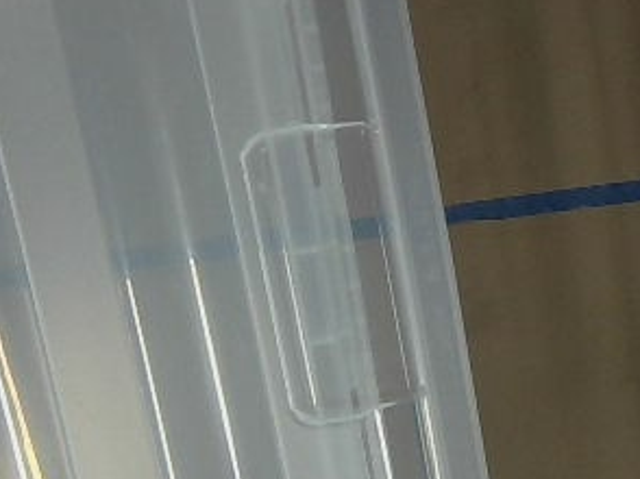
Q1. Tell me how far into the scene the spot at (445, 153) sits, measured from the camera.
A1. 47.0cm

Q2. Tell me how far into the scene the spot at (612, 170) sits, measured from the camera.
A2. 46.6cm

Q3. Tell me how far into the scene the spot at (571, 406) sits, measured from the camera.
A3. 47.7cm

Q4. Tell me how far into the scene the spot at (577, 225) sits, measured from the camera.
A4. 46.9cm

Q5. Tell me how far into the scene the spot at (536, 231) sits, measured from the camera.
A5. 47.1cm

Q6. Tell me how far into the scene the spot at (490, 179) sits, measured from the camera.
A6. 47.0cm

